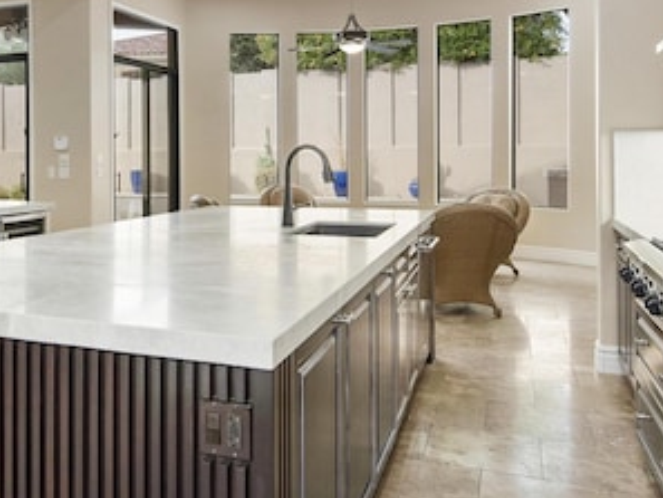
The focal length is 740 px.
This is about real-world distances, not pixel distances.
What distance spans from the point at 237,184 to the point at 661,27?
6186 millimetres

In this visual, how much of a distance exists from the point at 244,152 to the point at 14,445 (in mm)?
8253

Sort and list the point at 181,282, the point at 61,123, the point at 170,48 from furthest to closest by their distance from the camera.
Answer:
the point at 170,48 → the point at 61,123 → the point at 181,282

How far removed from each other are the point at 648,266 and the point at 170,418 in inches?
77.6

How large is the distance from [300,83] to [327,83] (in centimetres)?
35

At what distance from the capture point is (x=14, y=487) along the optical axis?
1581 mm

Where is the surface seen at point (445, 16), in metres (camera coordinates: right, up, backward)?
(1.35, 2.84, -9.18)

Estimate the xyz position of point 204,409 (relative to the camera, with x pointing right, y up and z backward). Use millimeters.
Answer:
(-254, -313, -1466)

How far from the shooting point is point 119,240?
2776mm

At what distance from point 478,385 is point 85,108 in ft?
14.0

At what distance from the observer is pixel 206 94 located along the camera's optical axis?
9271 mm

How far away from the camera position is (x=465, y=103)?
9.36 m

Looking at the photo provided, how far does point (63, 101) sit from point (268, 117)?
11.4 feet

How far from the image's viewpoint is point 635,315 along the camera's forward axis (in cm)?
358

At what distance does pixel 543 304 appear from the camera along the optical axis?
6665 millimetres

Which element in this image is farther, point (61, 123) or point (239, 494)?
point (61, 123)

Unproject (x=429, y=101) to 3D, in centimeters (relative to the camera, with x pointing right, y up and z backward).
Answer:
(116, 184, -937)

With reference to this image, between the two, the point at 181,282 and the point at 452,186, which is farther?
the point at 452,186

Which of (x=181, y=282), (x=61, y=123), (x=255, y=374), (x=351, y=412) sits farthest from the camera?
(x=61, y=123)

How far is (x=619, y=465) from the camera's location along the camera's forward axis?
3390mm

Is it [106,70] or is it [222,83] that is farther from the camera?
[222,83]

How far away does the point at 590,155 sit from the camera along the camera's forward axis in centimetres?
874

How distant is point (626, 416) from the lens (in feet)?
13.0
